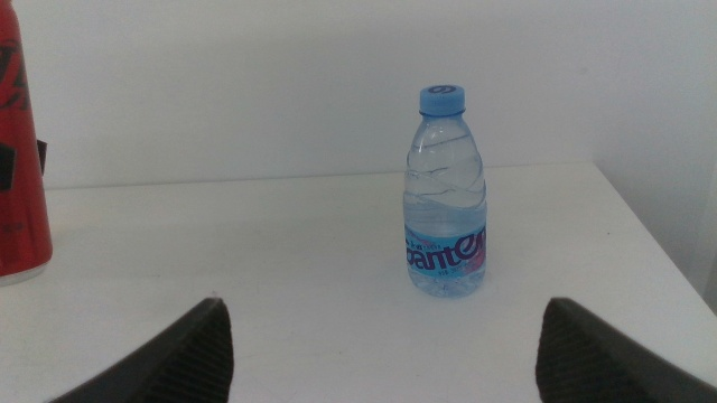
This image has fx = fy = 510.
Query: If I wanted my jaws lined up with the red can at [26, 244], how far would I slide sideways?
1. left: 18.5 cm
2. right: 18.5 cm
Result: 1
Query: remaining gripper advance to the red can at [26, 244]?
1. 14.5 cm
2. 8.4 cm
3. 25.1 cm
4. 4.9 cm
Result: 1
